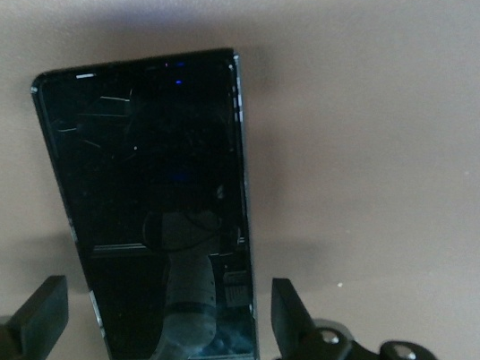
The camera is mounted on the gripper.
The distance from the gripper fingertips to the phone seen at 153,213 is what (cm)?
About 5.6 cm
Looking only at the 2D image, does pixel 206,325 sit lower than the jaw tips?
Yes
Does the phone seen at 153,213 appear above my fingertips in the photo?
Yes
